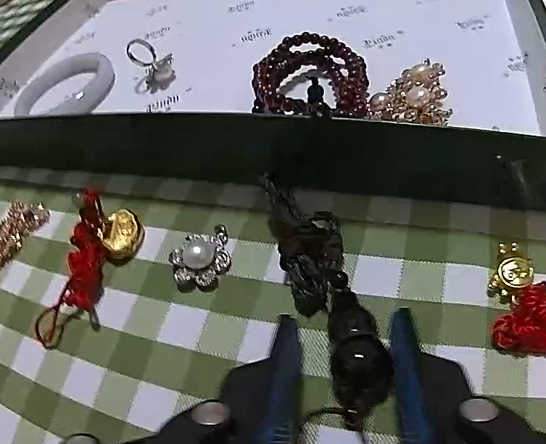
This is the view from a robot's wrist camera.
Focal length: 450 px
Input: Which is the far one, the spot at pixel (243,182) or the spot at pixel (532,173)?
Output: the spot at pixel (243,182)
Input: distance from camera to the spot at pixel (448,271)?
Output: 13.4 cm
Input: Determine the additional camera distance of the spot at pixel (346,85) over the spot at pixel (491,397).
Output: 7.8 cm
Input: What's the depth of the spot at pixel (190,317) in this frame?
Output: 14.3 cm
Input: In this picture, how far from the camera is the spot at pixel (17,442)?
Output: 12.3 cm
